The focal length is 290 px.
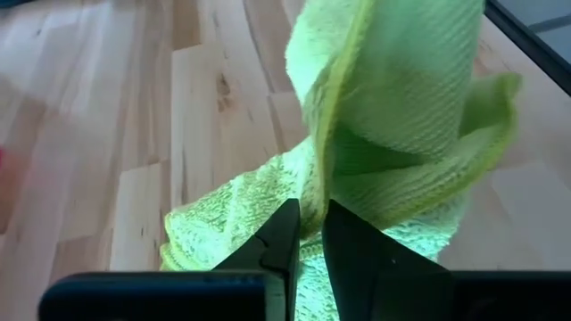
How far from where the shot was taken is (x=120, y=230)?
0.209m

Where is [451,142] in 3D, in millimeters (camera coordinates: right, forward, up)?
(59, 103, 8)

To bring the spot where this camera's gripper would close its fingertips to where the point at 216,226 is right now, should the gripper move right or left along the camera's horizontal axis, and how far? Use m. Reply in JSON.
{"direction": "left", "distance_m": 0.051}

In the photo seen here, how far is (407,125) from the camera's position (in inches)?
3.90

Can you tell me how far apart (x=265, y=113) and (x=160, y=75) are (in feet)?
0.428

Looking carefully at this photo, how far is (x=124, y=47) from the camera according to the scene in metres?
0.330

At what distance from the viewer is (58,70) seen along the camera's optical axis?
1.063ft

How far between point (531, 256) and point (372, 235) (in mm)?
155

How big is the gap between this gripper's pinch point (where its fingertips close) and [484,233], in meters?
0.131

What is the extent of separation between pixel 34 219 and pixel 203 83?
0.178 meters

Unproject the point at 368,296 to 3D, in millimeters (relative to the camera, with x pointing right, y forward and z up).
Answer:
(18, 63, -29)

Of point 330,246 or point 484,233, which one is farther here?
point 484,233

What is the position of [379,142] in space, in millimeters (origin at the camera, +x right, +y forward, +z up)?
(32, 102, 7)

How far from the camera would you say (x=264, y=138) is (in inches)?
9.27

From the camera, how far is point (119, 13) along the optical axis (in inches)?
14.63

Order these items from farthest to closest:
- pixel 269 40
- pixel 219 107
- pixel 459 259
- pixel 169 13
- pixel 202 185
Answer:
pixel 169 13
pixel 269 40
pixel 219 107
pixel 202 185
pixel 459 259

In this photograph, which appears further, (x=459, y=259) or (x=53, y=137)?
(x=53, y=137)

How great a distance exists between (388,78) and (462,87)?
0.083ft

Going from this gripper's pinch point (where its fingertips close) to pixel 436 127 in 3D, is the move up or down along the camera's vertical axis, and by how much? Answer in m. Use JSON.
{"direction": "up", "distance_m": 0.031}

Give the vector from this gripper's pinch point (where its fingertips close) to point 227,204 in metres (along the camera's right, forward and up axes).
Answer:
(-0.045, 0.061, -0.005)

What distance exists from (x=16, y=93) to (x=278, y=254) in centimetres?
39.7

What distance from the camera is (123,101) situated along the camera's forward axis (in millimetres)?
282

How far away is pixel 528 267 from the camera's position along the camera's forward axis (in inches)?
6.42

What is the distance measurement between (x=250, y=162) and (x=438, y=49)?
0.522 ft

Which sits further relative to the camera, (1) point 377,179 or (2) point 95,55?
(2) point 95,55

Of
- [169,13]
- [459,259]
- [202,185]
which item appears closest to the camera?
[459,259]

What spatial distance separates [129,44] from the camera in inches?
13.12
